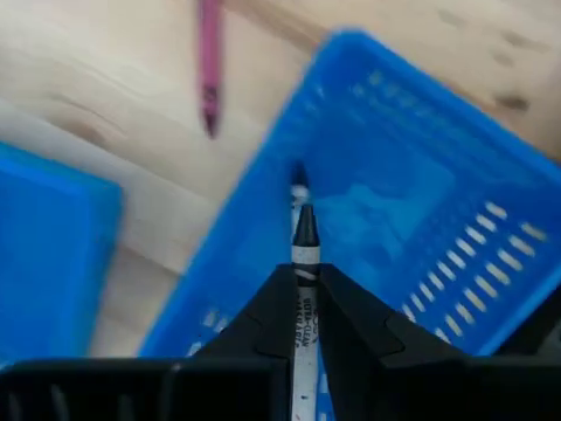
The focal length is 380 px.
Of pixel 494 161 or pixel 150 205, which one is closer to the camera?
pixel 494 161

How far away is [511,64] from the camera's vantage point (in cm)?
16.5

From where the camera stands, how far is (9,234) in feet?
0.66

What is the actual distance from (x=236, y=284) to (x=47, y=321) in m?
0.11

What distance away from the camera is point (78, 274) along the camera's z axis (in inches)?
5.59

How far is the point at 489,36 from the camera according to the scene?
0.535ft

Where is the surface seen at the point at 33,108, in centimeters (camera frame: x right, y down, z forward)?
(-12.3, -5.1, 18.4)

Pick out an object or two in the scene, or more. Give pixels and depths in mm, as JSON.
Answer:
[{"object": "grey crayon", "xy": [303, 239], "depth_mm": 101}]

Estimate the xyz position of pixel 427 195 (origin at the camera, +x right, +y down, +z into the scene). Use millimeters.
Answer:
(69, -7, 178)

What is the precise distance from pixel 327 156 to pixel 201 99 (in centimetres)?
6.5

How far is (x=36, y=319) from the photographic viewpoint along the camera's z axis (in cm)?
21.3

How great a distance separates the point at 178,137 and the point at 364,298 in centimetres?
13.4

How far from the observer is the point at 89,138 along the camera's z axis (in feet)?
0.61

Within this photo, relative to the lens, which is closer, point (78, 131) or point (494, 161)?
point (494, 161)

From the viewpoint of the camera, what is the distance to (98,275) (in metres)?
0.18

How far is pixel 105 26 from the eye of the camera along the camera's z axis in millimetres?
172

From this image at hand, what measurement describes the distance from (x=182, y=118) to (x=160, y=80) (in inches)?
0.79

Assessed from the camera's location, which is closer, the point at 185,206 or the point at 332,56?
the point at 332,56
